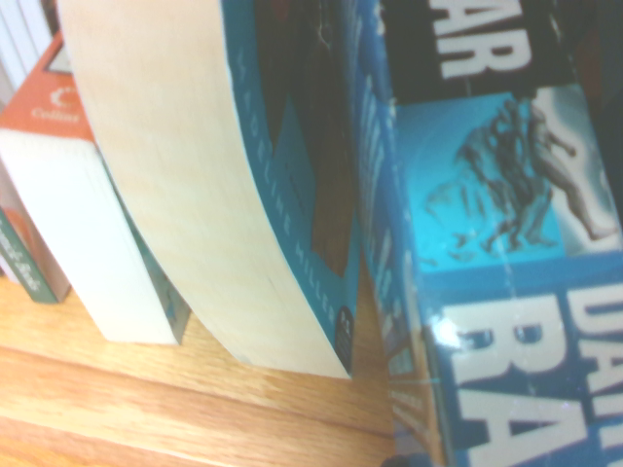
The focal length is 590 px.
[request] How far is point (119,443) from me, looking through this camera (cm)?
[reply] 15.9 cm.
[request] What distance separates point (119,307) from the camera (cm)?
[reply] 16.2 cm.
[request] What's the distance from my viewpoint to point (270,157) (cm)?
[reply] 13.2 cm.
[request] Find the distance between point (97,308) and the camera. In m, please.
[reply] 0.163 m.
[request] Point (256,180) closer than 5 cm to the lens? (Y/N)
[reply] N.
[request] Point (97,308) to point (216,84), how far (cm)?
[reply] 8.6 cm.
